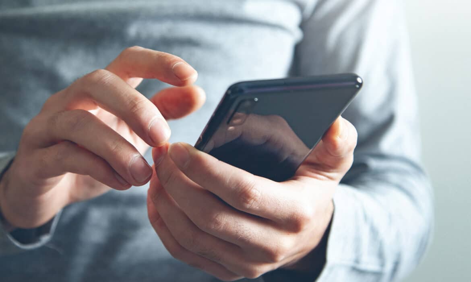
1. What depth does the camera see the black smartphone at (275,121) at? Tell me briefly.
29.4 centimeters or so.
